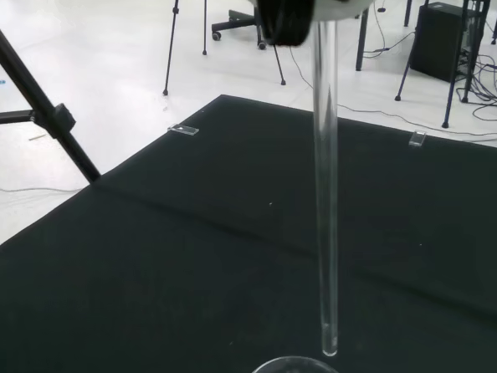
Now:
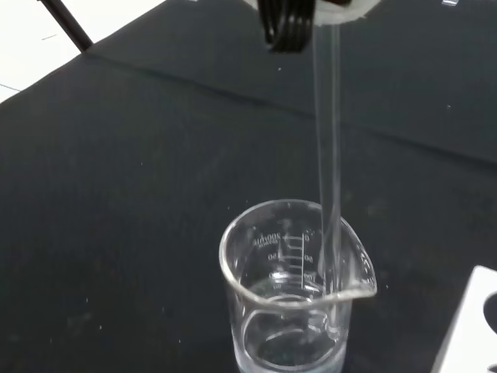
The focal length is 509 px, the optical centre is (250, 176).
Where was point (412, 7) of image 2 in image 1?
[383, 147]
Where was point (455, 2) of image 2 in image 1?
[420, 144]
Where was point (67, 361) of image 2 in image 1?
out of view
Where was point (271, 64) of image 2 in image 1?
[263, 199]
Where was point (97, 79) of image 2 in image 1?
[105, 211]
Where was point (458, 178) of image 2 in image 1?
[434, 316]
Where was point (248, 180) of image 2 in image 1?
[247, 315]
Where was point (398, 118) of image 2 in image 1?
[378, 255]
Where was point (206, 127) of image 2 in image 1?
[207, 261]
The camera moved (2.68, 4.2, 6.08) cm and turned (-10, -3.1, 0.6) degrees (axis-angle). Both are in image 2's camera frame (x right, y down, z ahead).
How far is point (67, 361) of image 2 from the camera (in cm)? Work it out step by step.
Match in image 1: out of view, so can't triangulate
Estimated depth ~ 31.7 cm
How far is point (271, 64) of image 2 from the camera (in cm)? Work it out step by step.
Match in image 1: (263, 199)
Lens distortion: small
Corrected for the turn = (263, 199) rotated by (10, 3.1, -0.6) degrees = (291, 109)
Parallax in y = 109 - 64 = 45 px
Pixels from centre = 109 - 176 = -67 px
Depth = (focal length * move down - pixels from centre * move ahead) / parallax = (509 * 4.2 - (-67) * 6.08) / 45 = (2137.8 - (-407.36)) / 45 = 2545.16 / 45 = 56.6 cm
